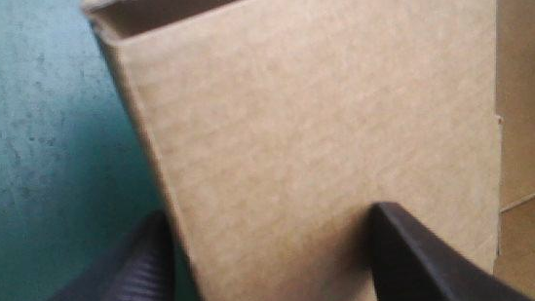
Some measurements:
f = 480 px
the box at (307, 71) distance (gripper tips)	47 mm.
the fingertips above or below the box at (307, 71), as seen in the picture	Below.
